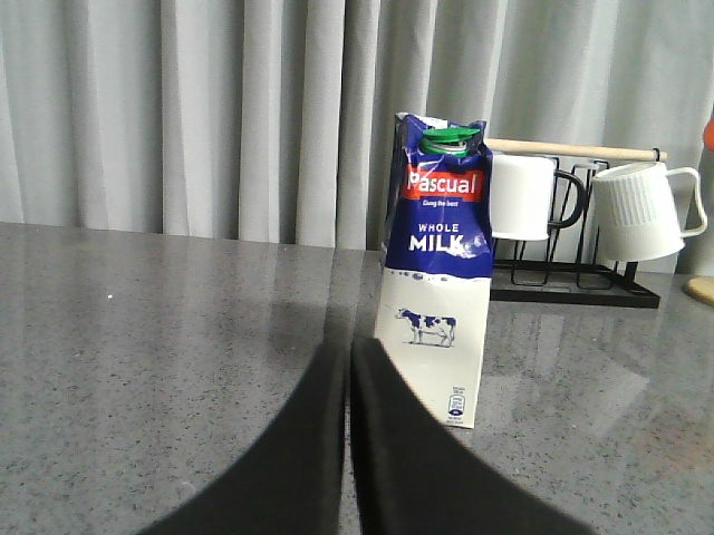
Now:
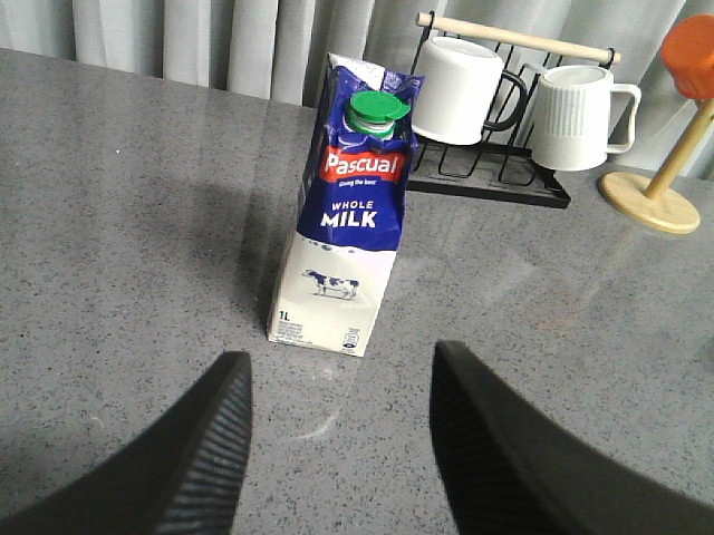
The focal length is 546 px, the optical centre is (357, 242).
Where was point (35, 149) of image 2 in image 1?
[126, 287]
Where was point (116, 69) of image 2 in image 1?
[196, 236]
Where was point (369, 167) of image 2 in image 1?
[449, 188]
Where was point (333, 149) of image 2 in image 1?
[413, 168]
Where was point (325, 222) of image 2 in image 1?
[413, 245]
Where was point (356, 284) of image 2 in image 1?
[453, 323]
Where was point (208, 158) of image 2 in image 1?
[283, 286]
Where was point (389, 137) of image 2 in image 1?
[465, 156]
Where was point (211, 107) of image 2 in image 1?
[283, 254]
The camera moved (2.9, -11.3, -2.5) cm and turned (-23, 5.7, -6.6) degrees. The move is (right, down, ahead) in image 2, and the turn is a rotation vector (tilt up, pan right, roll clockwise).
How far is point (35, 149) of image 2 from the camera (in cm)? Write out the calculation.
Same point in image 1: (126, 287)
Lens distortion: small
With the camera's turn undone = (126, 287) rotated by (23, -5.7, 6.6) degrees = (51, 24)
Parallax in y = 24 - 149 = -125 px
Pixels from centre = 24 - 242 = -218 px
Depth = (focal length · move down - pixels from centre · move ahead) / parallax = (546 · (-11.3) - (-218) · (-2.5)) / (-125) = (-6169.8 - 545) / (-125) = -6714.8 / (-125) = 53.7 cm
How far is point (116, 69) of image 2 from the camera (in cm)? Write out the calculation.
Same point in image 1: (196, 236)
Lens distortion: small
With the camera's turn undone = (196, 236) rotated by (23, -5.7, 6.6) degrees = (130, -27)
Parallax in y = -27 - 69 = -96 px
Pixels from centre = -27 - 242 = -269 px
Depth = (focal length · move down - pixels from centre · move ahead) / parallax = (546 · (-11.3) - (-269) · (-2.5)) / (-96) = (-6169.8 - 672.5) / (-96) = -6842.3 / (-96) = 71.3 cm
